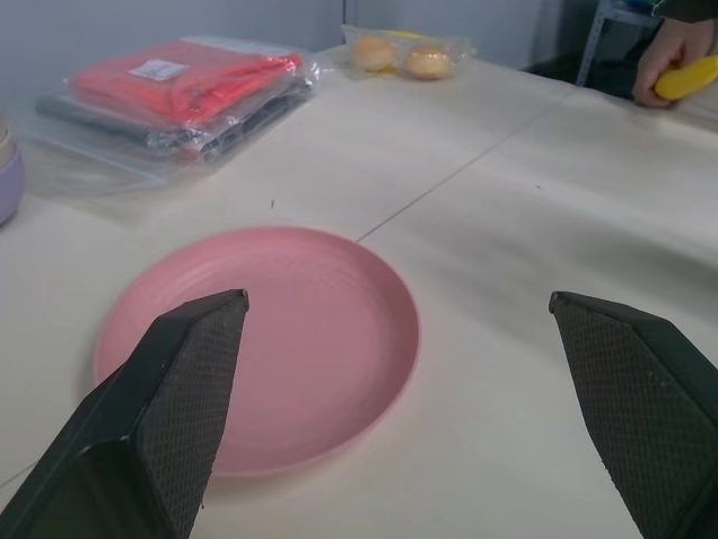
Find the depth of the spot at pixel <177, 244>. About 37.5 cm.
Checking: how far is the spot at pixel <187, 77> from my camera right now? It's roughly 48.5 cm from the lens.
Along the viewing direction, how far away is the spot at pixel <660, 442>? 6.7 cm from the camera.
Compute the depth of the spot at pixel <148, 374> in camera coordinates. Close to 6.6 cm.
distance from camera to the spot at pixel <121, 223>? The camera is 39.4 cm from the spot at pixel <121, 223>.
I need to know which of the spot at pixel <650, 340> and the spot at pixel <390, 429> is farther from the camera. I'd go with the spot at pixel <390, 429>.
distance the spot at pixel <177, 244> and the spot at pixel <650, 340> Somewhere around 36.4 cm.
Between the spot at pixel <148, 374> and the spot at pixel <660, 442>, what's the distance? About 7.8 cm apart.
